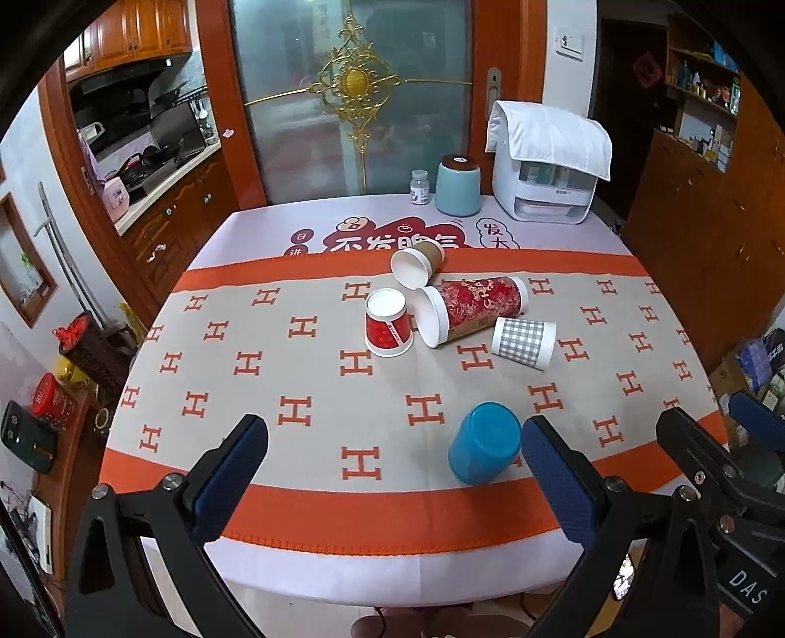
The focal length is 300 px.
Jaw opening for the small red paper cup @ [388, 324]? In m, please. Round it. 0.06 m.
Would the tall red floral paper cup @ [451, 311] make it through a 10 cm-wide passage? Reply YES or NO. YES.
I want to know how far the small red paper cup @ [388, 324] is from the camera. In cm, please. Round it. 40 cm.
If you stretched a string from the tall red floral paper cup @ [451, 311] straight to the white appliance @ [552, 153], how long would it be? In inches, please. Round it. 19 in.
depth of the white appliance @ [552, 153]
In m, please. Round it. 0.52 m.
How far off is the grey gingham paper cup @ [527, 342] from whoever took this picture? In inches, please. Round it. 15 in.
